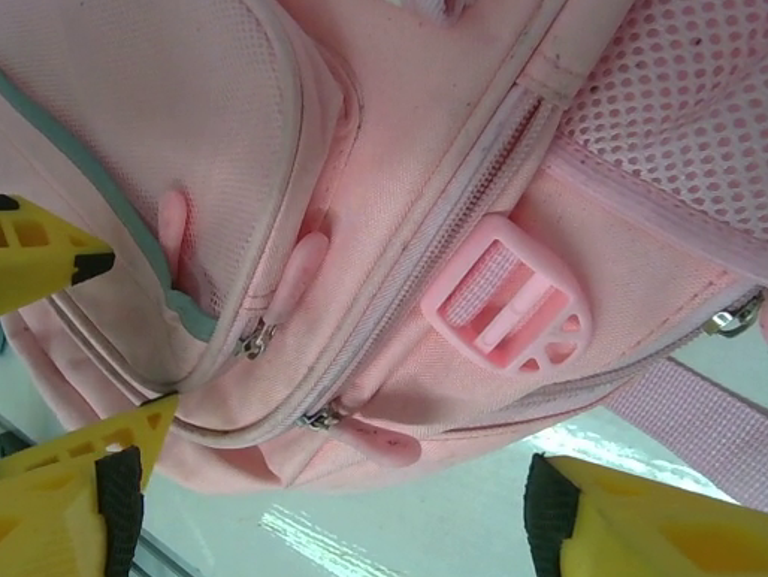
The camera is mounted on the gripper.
Q1. If a tool sits on the right side of the teal strip near (200, 325) in the camera's view and pushes it sideways, will the teal strip near (200, 325) move away from the gripper?
A1. yes

Q2. If the robot shifts sideways to the camera's right, does it go away from or toward the teal strip near (200, 325)?
A2. away from

